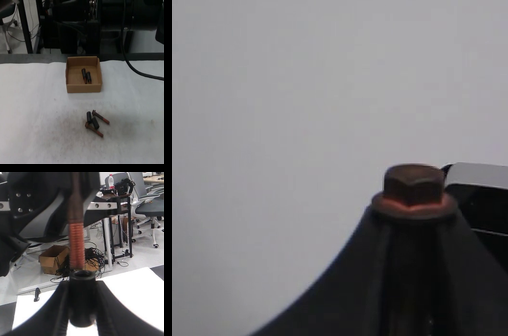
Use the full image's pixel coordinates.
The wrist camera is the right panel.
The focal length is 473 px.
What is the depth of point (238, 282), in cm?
71.1
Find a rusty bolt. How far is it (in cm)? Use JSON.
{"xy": [413, 186], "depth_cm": 10.6}
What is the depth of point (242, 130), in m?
0.675
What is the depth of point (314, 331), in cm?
6.6
